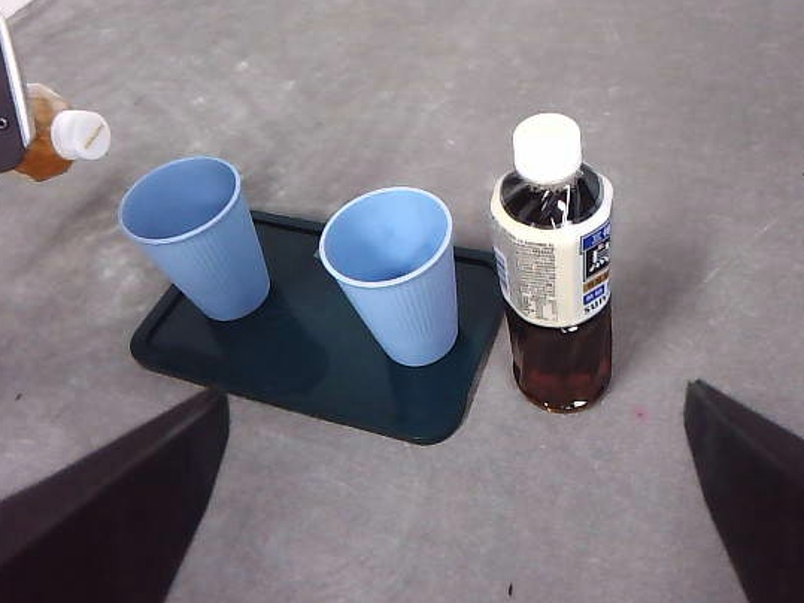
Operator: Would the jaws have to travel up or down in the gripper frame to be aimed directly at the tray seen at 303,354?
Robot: down
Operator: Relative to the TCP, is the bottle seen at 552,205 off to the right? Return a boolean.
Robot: true
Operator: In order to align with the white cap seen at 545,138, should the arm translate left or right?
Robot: right
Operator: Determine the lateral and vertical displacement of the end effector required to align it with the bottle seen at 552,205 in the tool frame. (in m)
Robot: right by 0.044 m / down by 0.024 m
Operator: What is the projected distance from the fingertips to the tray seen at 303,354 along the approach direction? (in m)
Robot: about 0.319 m
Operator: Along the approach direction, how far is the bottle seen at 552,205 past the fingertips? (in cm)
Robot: about 19.5 cm
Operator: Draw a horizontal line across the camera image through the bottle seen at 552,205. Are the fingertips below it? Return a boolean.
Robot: true
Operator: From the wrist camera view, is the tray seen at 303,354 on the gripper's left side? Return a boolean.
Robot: true
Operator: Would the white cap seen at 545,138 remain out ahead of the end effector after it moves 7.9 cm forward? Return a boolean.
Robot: true
